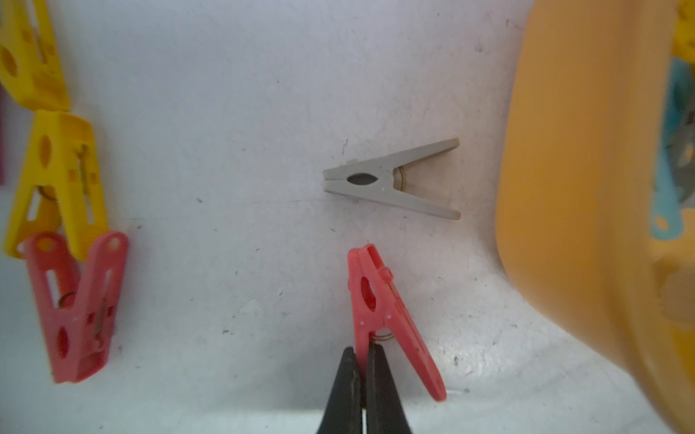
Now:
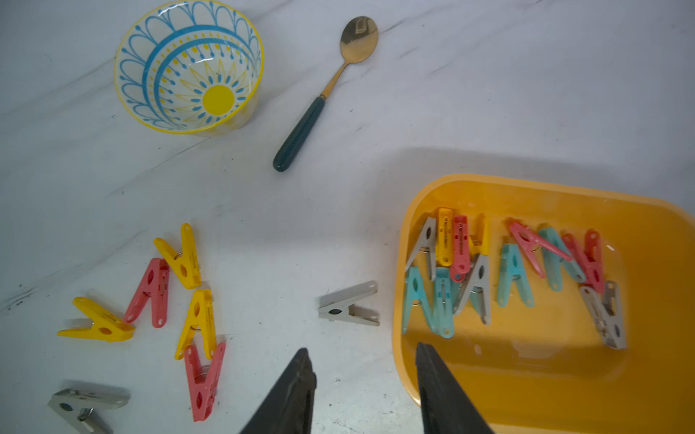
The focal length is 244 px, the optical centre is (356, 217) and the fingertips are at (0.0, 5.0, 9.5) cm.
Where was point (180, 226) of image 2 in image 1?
out of view
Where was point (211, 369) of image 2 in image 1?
[84, 282]
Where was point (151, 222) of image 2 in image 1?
out of view
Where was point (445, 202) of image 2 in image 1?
out of view
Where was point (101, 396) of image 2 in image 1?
out of view
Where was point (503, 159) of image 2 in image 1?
out of view
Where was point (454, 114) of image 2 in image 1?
out of view
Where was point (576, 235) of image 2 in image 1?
out of view
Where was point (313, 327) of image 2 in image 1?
[313, 216]
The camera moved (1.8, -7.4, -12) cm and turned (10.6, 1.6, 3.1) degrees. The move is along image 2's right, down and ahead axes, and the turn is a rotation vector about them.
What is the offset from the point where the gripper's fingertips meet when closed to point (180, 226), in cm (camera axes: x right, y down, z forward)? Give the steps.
In image 1: out of view, so can't triangulate
Depth ~ 23.0 cm
Right of the camera = (x - centre x) * depth / focal length = (180 - 356) * 23.0 / 244 = -16.6 cm
Down from the camera = (y - centre y) * depth / focal length = (226 - 217) * 23.0 / 244 = 0.8 cm
Offset = (right, down, depth) - fingertips = (-16.6, 0.8, 23.0) - (0.0, 5.0, 9.5) = (-16.6, -4.2, 13.5) cm
Between the fingers? no
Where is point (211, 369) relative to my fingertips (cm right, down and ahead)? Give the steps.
In image 1: (84, 282)
Lens distortion: small
Without the rotation = (84, 282) rotated by (-10.6, -1.6, -3.1) degrees = (51, 354)
Disparity in x = 51 - 211 = -160 px
Pixels from centre = 51 - 356 = -305 px
Depth = (focal length * move right - pixels from centre * move ahead) / disparity = (244 * 1.8 - (-305) * (-12)) / (-160) = (439.2 - 3660) / (-160) = -3220.8 / (-160) = 20.1 cm
Right of the camera ~ -12.1 cm
Down from the camera ~ 11.7 cm
Offset = (right, down, depth) - fingertips = (-12.1, 11.7, 20.1) - (0.0, 5.0, 9.5) = (-12.1, 6.7, 10.6) cm
Between the fingers? no
